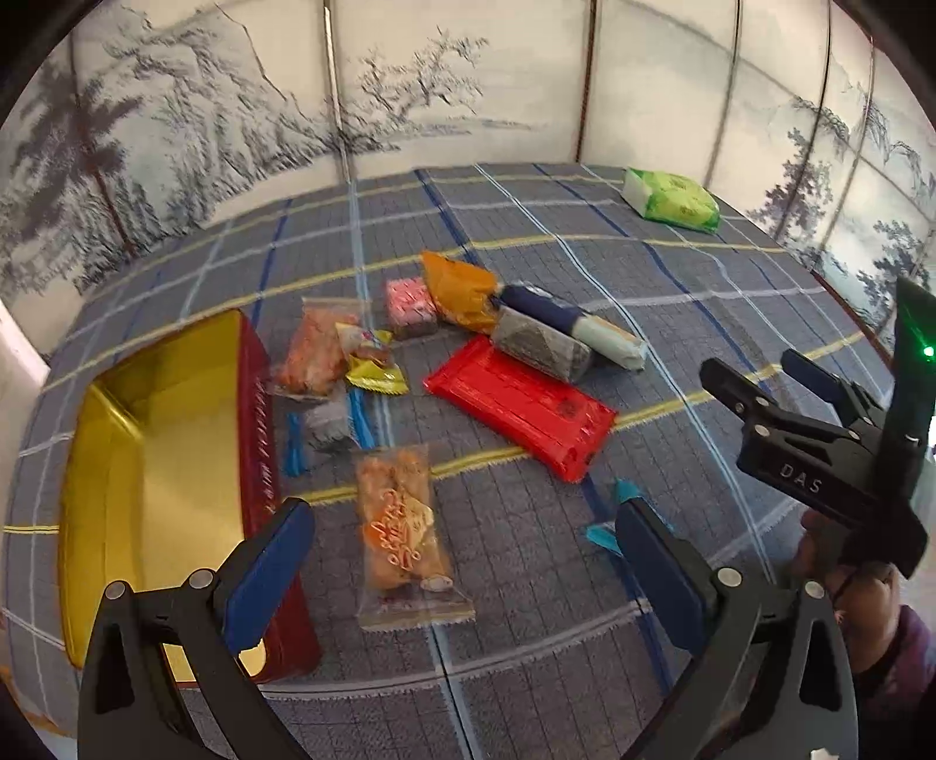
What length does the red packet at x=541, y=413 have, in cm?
10.9
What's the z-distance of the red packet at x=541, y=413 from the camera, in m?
0.210
